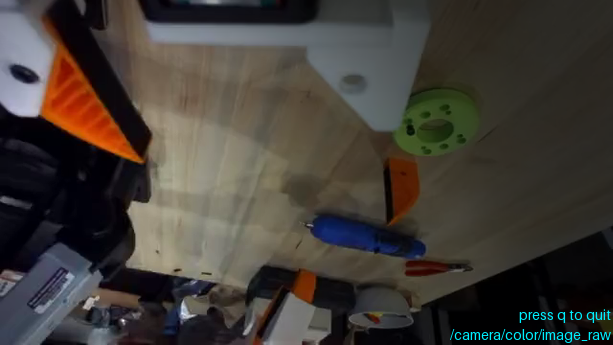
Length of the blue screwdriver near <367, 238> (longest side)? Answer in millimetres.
215 mm.

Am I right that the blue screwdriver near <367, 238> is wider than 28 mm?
Yes.

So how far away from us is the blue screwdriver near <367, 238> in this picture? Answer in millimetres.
571 mm.

